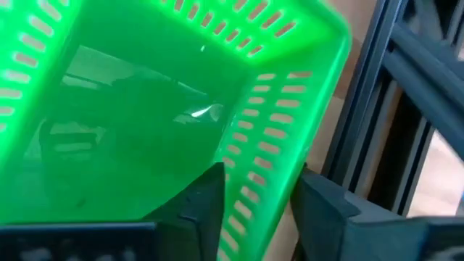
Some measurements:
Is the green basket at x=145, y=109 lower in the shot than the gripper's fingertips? no
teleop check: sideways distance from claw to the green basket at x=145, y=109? left: 54 millimeters
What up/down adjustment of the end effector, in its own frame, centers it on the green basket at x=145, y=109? up: 26 millimeters
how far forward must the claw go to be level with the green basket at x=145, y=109 around 12 millimeters
